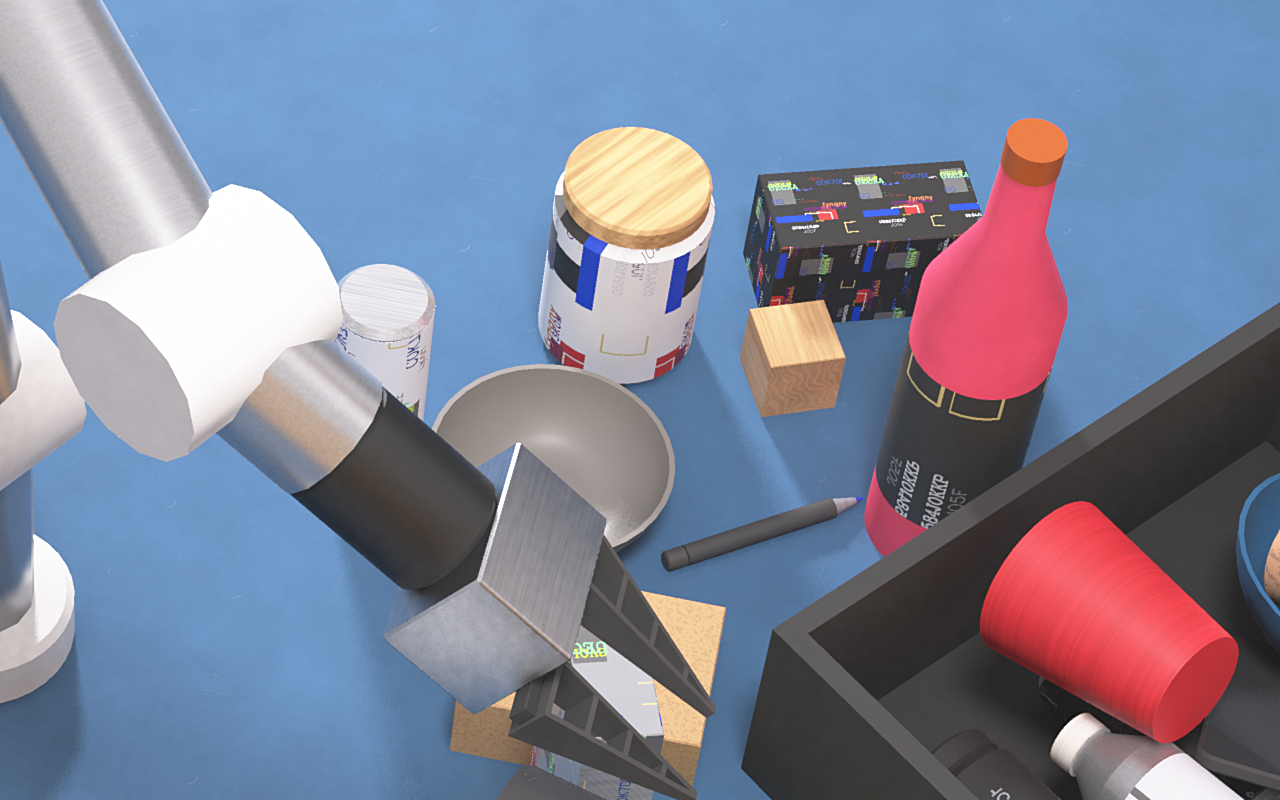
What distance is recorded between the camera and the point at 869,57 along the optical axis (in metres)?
2.324

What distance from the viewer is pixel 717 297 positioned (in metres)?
2.184

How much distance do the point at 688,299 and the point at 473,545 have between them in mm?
627

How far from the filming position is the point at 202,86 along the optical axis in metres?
2.246

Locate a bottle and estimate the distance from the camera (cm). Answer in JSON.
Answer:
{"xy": [975, 351], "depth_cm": 193.0}

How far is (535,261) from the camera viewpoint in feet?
7.173

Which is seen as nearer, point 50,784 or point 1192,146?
point 50,784

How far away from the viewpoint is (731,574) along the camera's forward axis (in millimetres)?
2056

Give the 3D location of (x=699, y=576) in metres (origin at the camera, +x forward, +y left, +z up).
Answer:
(2.053, -0.032, -0.094)

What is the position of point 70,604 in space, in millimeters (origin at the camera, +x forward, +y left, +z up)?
(1955, 290, -104)

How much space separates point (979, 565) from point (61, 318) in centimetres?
67.7

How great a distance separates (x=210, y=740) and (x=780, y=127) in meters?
0.557

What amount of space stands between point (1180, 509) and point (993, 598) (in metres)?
0.244

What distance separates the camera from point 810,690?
1.882m

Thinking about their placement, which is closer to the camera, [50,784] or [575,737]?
[575,737]

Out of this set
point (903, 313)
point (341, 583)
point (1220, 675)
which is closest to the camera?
point (1220, 675)

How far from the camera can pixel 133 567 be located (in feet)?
6.610

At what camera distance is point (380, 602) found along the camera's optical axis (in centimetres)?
201.8

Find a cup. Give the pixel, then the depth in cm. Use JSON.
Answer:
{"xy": [1107, 625], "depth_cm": 187.8}
